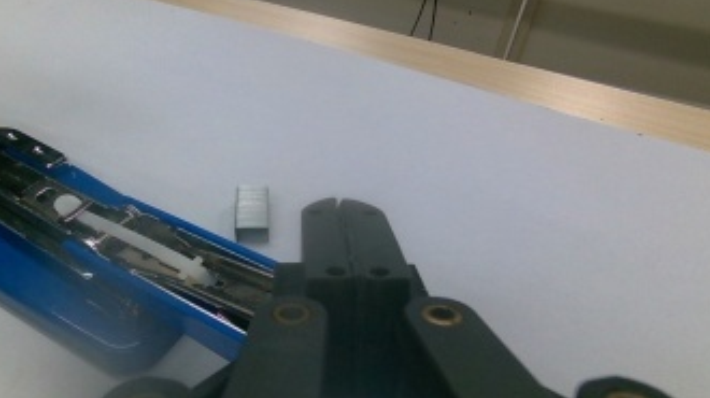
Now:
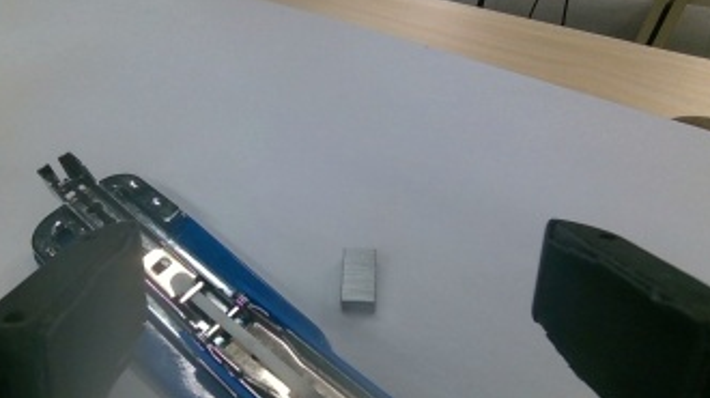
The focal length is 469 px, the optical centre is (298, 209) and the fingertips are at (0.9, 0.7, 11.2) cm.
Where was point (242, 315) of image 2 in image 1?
[131, 224]
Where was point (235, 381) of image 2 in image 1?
[128, 274]
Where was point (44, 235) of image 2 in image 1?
out of view
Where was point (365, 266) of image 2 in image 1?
[258, 200]
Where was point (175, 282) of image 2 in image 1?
[59, 205]
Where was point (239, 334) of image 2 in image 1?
[129, 238]
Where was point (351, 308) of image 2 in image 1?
[246, 236]
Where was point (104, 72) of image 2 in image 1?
out of view
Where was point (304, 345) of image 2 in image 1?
[195, 236]
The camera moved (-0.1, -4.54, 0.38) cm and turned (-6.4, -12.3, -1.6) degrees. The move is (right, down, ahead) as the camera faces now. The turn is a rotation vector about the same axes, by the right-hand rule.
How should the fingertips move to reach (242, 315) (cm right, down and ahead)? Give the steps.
Match in image 1: (131, 224)
Lens distortion: small
With the camera's turn undone = (131, 224) rotated by (6.4, 12.3, 1.6) degrees = (238, 169)
Parallax in y = 169 − 315 = -146 px
Pixels from centre = 169 − 209 = -40 px
Depth = (focal length × move down − pixels from centre × move ahead) / parallax = (469 × (-4.54) − (-40) × 0.38) / (-146) = (-2129.26 − (-15.2)) / (-146) = -2114.06 / (-146) = 14.5 cm
Right of the camera = (x − centre x) × depth / focal length = (242 − 298) × 14.5 / 469 = -1.7 cm
Down from the camera = (y − centre y) × depth / focal length = (315 − 209) × 14.5 / 469 = 3.3 cm
From the fingertips = (right, down, depth) − fingertips = (-1.7, 3.3, 14.5) − (0.9, 0.7, 11.2) = (-2.6, 2.6, 3.3) cm
Would the fingertips close on that exact spot? no
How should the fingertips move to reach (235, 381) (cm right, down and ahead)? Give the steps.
Match in image 1: (128, 274)
Lens distortion: small
With the camera's turn undone = (128, 274) rotated by (6.4, 12.3, 1.6) degrees = (235, 216)
Parallax in y = 216 − 381 = -165 px
Pixels from centre = 216 − 209 = 7 px
Depth = (focal length × move down − pixels from centre × move ahead) / parallax = (469 × (-4.54) − 7 × 0.38) / (-165) = (-2129.26 − 2.66) / (-165) = -2131.92 / (-165) = 12.9 cm
Right of the camera = (x − centre x) × depth / focal length = (235 − 298) × 12.9 / 469 = -1.7 cm
Down from the camera = (y − centre y) × depth / focal length = (381 − 209) × 12.9 / 469 = 4.7 cm
From the fingertips = (right, down, depth) − fingertips = (-1.7, 4.7, 12.9) − (0.9, 0.7, 11.2) = (-2.6, 4.0, 1.7) cm
Would the fingertips close on that exact spot? no
